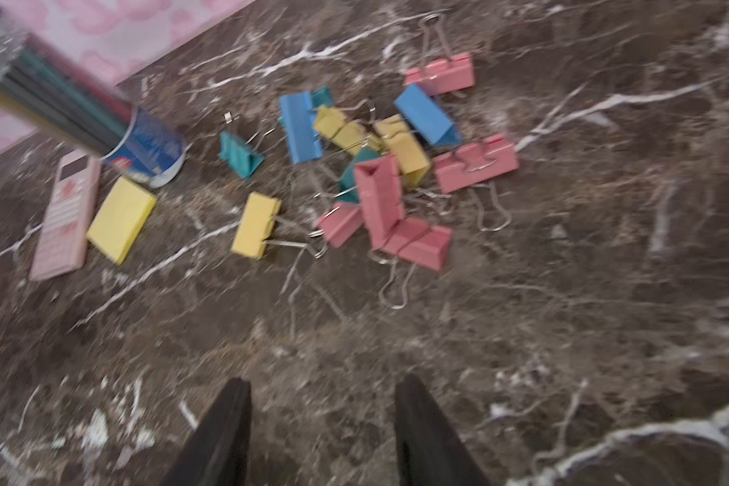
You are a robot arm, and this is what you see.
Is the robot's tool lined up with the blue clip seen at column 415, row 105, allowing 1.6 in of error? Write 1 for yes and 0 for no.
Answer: 0
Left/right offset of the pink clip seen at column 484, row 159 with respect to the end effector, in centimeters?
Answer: Right by 11.3 cm.
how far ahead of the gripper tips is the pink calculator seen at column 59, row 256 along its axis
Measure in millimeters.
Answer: ~284 mm.
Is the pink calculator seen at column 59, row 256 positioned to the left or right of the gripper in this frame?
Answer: Left.
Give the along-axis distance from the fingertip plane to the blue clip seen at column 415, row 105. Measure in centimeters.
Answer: ~21.2 cm.
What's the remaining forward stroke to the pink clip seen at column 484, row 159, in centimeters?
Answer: ~16.9 cm.
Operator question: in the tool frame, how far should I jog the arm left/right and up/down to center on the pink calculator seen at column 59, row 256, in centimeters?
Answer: Left by 30.5 cm and down by 16.6 cm.
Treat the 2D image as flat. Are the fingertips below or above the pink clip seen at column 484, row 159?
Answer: Below.
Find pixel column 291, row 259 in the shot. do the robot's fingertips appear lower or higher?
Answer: Lower.
